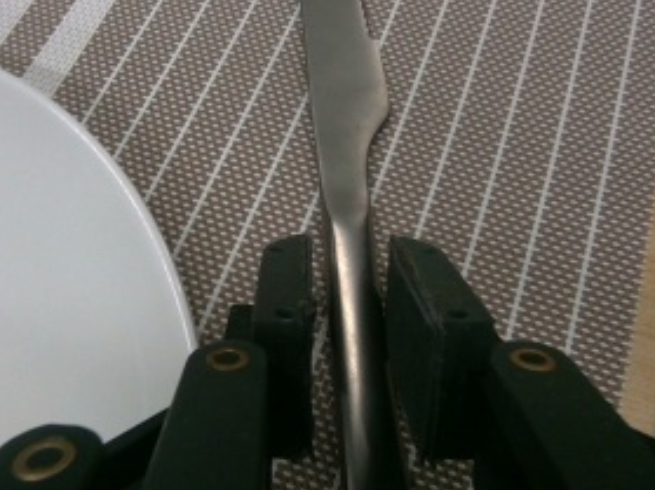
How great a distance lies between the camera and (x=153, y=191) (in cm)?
12.3

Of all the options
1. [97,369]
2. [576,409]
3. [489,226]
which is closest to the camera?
[576,409]

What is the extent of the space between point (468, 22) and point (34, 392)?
0.142 metres

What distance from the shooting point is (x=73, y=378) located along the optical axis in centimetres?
10.0

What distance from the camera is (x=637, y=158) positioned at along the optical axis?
0.430 ft

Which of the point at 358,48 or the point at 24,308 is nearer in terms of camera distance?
the point at 24,308

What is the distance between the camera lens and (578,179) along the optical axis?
12.8cm

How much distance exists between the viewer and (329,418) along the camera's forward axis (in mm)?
91

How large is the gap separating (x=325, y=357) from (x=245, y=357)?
2.9cm

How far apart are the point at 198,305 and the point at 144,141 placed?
4.6cm

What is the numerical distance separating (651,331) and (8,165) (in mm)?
148

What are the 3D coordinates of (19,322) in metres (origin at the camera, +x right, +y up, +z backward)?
(-0.066, -0.017, -0.105)

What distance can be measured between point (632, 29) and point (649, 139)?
0.116 feet

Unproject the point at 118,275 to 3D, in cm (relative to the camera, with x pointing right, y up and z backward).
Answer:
(-4.2, -0.6, -10.1)

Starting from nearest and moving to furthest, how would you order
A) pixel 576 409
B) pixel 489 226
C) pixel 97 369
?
1. pixel 576 409
2. pixel 97 369
3. pixel 489 226

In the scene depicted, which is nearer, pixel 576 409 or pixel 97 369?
pixel 576 409

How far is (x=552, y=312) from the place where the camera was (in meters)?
0.116

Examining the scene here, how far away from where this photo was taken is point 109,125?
0.128 metres

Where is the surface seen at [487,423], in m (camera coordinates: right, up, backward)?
(0.022, -0.025, -0.072)

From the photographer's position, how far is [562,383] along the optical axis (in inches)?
2.60

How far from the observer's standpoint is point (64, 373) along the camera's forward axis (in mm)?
100

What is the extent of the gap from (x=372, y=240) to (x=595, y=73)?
0.282 ft
